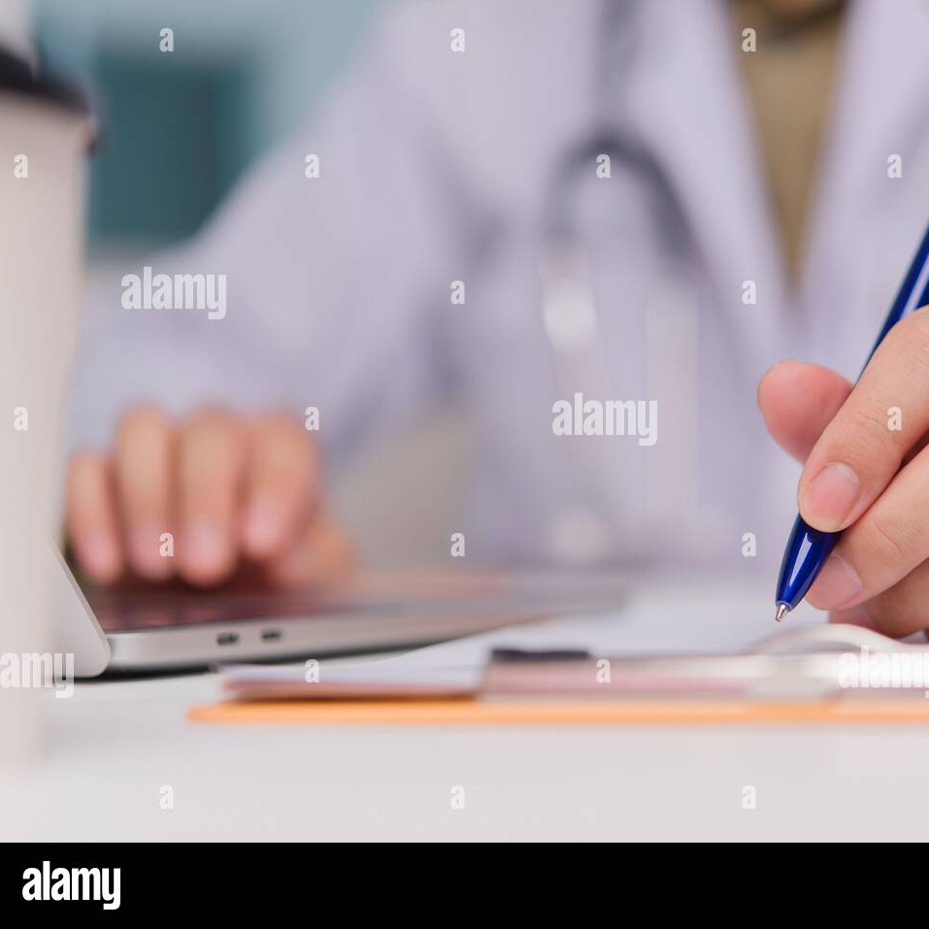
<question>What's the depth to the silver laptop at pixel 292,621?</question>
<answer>57.3 centimeters</answer>
